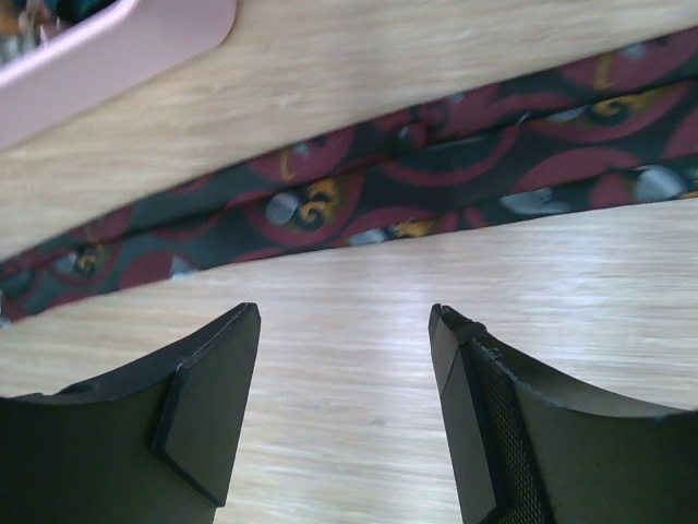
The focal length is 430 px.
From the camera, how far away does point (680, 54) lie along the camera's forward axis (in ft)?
0.597

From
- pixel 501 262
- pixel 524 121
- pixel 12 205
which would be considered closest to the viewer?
pixel 524 121

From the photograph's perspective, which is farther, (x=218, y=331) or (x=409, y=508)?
(x=409, y=508)

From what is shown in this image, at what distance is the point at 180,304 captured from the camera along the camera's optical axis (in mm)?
278

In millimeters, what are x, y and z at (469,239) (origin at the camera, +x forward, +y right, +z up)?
(224, 62, 12)

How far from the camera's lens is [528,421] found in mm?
71

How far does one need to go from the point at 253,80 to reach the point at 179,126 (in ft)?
0.175

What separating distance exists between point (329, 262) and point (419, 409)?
10.4cm

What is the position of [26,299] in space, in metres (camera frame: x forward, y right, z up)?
(0.295, -0.227, -0.027)

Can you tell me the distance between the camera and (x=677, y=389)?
219 mm

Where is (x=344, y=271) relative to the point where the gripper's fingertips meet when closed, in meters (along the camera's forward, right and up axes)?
(0.096, -0.001, 0.012)

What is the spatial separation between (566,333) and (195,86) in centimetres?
24.3

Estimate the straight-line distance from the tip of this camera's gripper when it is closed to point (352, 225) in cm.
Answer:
8.9

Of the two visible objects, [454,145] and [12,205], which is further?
[12,205]

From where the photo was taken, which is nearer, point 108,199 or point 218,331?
point 218,331

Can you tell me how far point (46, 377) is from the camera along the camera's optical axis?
0.324 m

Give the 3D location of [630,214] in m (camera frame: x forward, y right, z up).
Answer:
(0.203, 0.135, 0.023)

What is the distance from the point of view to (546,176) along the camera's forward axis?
20.4 centimetres

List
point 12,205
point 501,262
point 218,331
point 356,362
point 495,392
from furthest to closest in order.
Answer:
point 12,205, point 356,362, point 501,262, point 218,331, point 495,392

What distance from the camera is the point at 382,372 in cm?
25.6

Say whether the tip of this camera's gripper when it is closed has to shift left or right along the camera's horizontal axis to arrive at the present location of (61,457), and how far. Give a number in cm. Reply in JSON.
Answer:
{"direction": "left", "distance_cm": 3.3}

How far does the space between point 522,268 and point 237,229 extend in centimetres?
16.0

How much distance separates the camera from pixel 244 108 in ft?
0.768

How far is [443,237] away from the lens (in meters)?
0.227

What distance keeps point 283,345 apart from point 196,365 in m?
0.182

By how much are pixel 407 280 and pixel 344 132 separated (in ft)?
0.283

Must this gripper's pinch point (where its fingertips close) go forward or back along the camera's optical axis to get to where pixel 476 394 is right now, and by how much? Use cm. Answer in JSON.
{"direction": "back", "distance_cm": 5.0}
